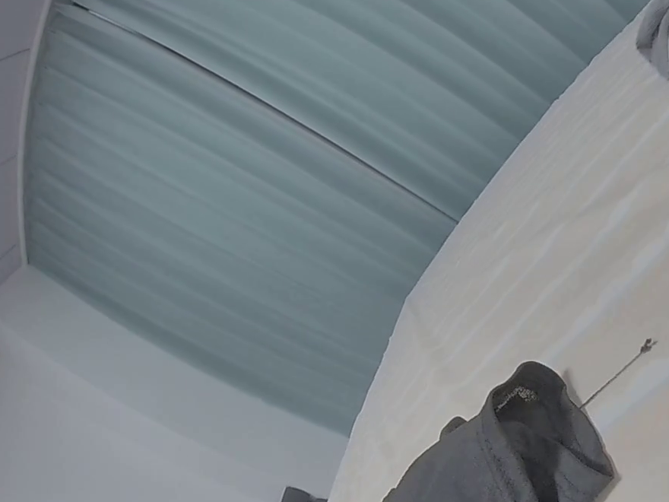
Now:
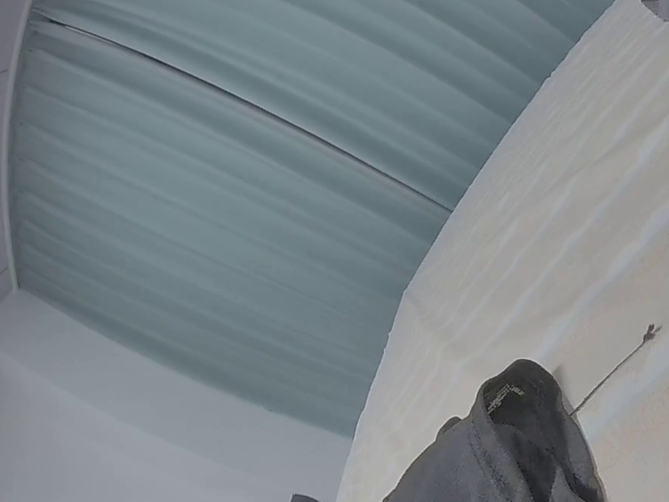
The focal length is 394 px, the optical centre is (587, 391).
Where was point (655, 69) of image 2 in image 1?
[639, 123]
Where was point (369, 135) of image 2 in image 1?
[379, 142]
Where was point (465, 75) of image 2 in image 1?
[475, 88]
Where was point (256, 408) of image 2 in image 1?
[255, 399]
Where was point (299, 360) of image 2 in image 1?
[300, 356]
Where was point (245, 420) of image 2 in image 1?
[244, 411]
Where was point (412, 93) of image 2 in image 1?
[423, 102]
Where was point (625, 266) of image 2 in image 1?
[584, 328]
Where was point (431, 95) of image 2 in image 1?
[441, 106]
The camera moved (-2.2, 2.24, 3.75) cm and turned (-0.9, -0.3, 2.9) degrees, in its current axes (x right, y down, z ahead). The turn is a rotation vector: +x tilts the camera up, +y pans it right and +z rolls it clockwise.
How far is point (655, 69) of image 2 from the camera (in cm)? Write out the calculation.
Same point in image 1: (639, 123)
Lens distortion: too large to triangulate
Depth by eye ≈ 28.2 cm
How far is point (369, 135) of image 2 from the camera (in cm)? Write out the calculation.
Same point in image 1: (379, 142)
Lens distortion: too large to triangulate
Depth by eye ≈ 117.2 cm
